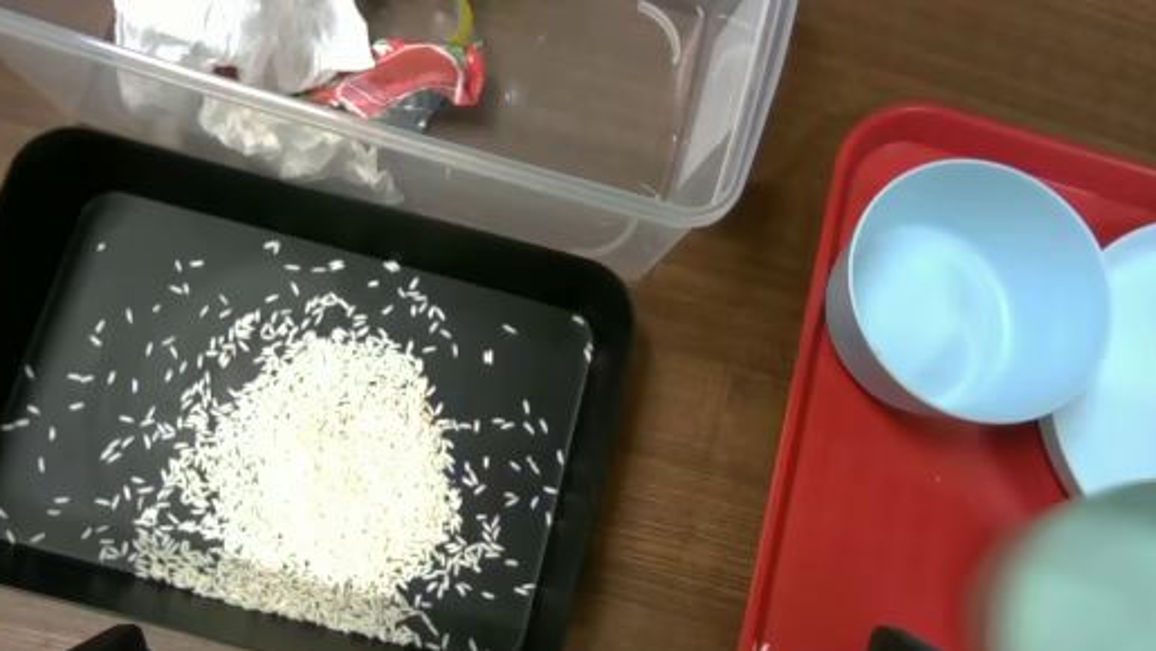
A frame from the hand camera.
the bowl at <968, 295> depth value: 36.0 cm
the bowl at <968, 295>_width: 12.4 cm
